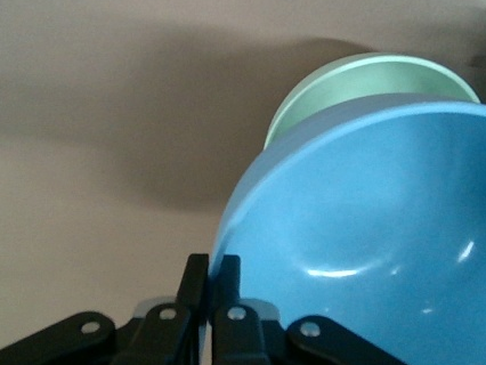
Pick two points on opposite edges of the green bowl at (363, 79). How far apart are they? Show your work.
Real span ≈ 9.4 cm
Edge pixels: (277, 109), (451, 71)
Apparent span = √((451 − 277)² + (109 − 71)²) = 178 px
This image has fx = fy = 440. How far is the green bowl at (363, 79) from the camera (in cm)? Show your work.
Depth = focal length × real span / apparent span = 440 × 9.4 / 178 = 23.2 cm
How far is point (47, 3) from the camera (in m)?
0.260
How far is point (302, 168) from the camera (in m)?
0.179
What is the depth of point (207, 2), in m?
0.264
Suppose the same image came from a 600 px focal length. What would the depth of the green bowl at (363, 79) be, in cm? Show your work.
Depth = focal length × real span / apparent span = 600 × 9.4 / 178 = 31.7 cm
